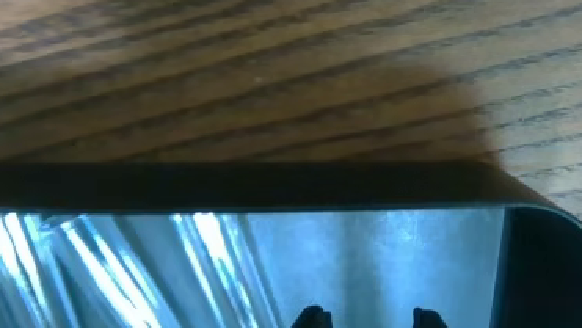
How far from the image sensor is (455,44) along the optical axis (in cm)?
13.2

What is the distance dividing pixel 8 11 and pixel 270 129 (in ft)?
0.23

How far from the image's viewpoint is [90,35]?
0.466ft

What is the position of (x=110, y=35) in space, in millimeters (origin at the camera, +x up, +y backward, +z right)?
(33, -141, -45)

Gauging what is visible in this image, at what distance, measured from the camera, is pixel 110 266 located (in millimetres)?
165

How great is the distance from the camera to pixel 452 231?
149 mm

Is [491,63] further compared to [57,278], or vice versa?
[57,278]

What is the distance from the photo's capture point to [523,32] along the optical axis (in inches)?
5.09

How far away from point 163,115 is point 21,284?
7.3 cm

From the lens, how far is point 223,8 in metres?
0.14

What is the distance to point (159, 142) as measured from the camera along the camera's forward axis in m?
0.15

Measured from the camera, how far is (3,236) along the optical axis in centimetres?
16.5

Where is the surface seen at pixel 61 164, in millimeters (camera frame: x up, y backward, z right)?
(0, -156, -63)

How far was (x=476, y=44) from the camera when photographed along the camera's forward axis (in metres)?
0.13

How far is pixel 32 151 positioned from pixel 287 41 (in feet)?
0.26

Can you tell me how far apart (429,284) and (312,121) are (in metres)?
0.06

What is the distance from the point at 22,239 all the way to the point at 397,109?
0.12 m

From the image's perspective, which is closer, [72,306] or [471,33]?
[471,33]

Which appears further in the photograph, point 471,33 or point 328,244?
point 328,244

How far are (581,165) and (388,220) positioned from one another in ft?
0.20

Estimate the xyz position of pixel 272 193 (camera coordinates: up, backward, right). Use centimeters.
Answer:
(-0.7, -11.4, -0.4)
